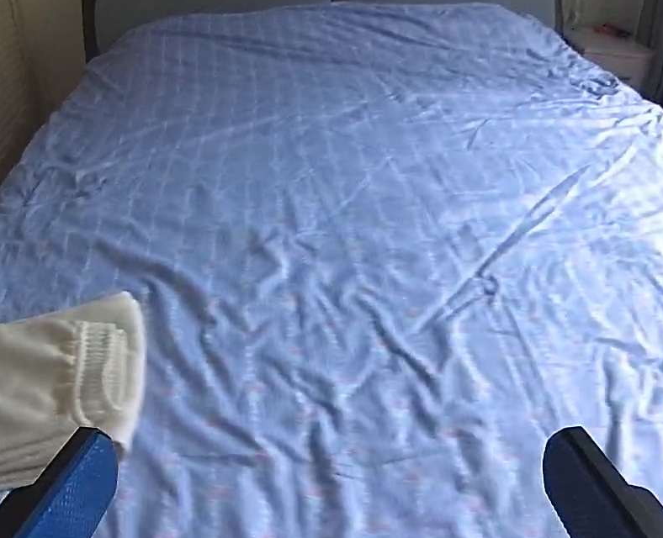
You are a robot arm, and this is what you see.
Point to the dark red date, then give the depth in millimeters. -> This image doesn't seem to have a dark red date in it.
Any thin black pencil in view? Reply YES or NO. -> NO
Is the camera closer to the spot at (x=181, y=489) than to the spot at (x=480, y=137)? Reply YES or NO. -> YES
Please verify whether the lens is less than 2900 millimetres from the spot at (x=326, y=106). Reply YES or NO. -> YES
Say the depth of the blue bed at pixel (x=379, y=236). -> 779 millimetres
